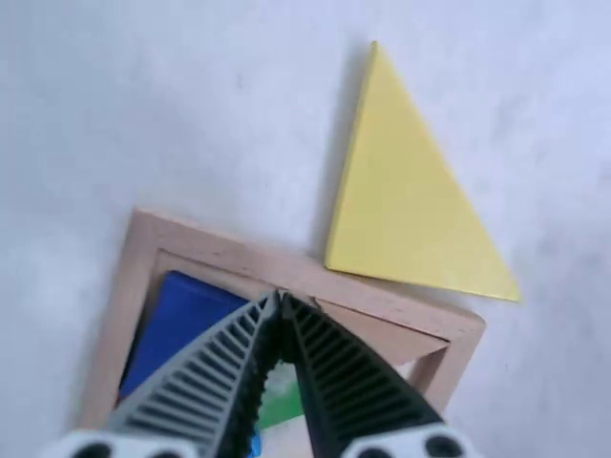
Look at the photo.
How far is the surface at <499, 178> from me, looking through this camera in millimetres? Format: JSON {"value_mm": 134}
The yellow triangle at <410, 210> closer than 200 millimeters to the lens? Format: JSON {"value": true}
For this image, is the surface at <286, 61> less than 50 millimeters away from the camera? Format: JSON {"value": false}
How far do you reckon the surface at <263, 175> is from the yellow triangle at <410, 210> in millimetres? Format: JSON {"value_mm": 45}
